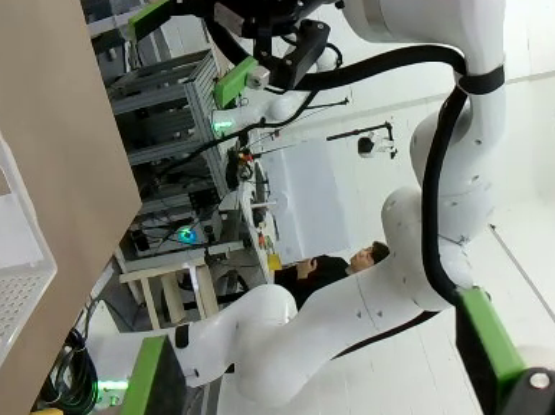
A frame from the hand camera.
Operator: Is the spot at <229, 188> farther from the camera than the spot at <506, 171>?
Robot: no
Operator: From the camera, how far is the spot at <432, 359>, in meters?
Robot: 3.11 m
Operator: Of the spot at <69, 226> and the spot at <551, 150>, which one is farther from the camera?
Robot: the spot at <551, 150>
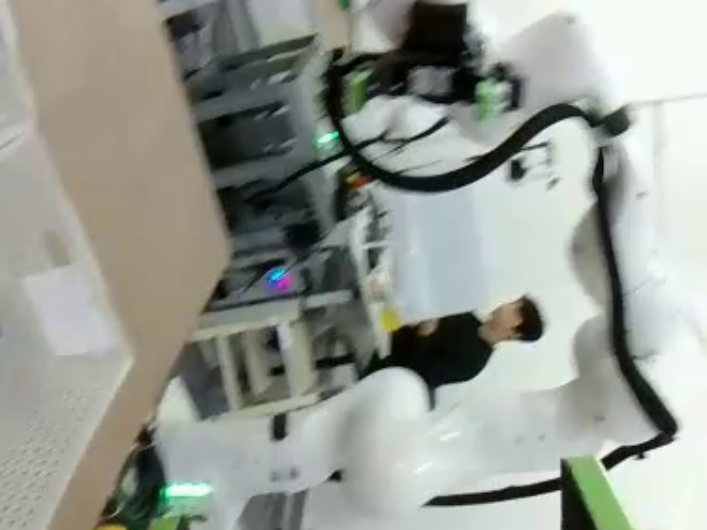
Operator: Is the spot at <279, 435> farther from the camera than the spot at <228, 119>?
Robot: no
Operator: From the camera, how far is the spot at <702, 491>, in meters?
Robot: 2.74 m
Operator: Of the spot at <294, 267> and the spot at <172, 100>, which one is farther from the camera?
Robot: the spot at <294, 267>
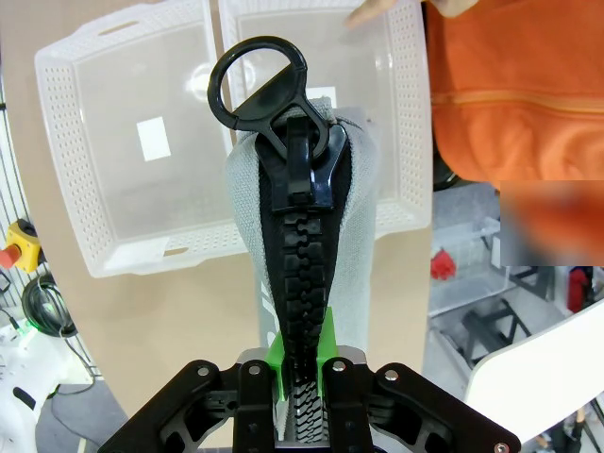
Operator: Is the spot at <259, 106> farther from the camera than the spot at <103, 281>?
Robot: no
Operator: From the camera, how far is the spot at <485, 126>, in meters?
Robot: 0.38 m
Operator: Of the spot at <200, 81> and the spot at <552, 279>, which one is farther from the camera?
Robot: the spot at <552, 279>
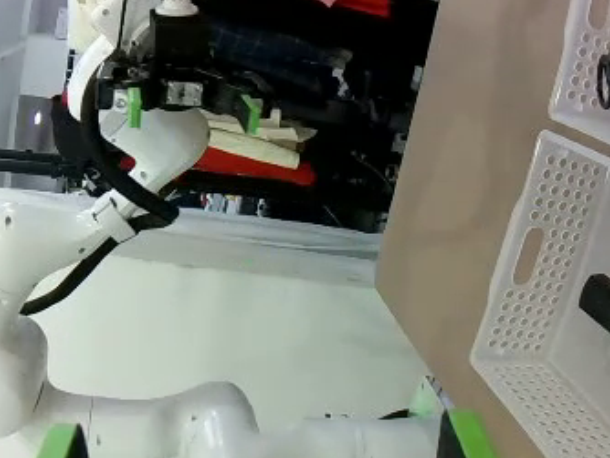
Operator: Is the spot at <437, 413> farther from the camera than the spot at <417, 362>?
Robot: no
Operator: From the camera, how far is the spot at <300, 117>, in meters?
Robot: 1.92 m
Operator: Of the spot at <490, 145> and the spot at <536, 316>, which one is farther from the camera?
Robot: the spot at <490, 145>
